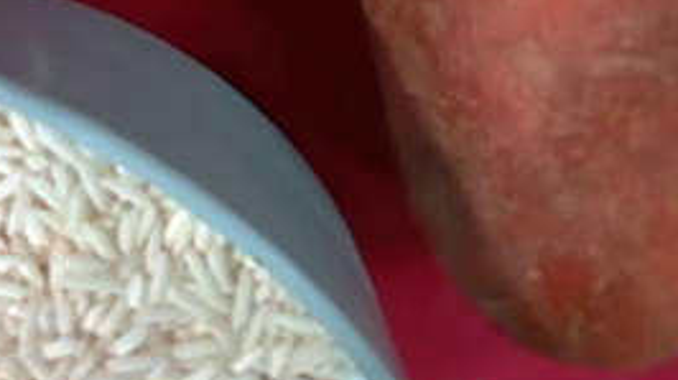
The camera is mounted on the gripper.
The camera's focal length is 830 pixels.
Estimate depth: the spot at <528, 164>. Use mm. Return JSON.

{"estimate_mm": 67}

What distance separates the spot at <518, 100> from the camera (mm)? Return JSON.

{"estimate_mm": 65}

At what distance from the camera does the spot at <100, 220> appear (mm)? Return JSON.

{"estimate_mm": 99}

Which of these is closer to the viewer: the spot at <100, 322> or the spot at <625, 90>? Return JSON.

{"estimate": "spot at <625, 90>"}

